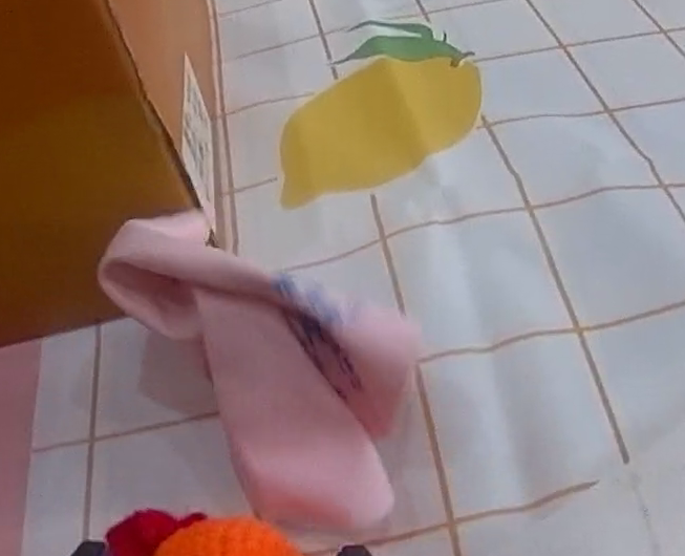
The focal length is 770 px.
1. Depth-wise, the lemon-print sheet at (603, 111) or the pink sock at (279, 384): which comes first?
pink sock
2. Depth-wise, the point at (560, 59) or the point at (322, 449): which comes first?
point at (322, 449)
3. Depth-wise, the point at (319, 180) or the point at (465, 309): which comes first?
point at (465, 309)
4. Depth-wise, the point at (577, 3) or the point at (358, 445): which comes first?
point at (358, 445)
5. How much distance separates the camera from the point at (428, 210) (millimetres)? Leave out the unit.
252
6. In three-dimensional space, how far apart are the point at (322, 449) and the point at (319, 180) (millimetres)? Leave out the unit.
120
7. Could you tell me how far apart the pink sock at (279, 384) and the lemon-print sheet at (603, 111) really are (millimetres)? Leave out the unit.
169
8. Quick check: how far is the point at (465, 309) from the point at (577, 3) (millimetres)? Leave out the unit.
185
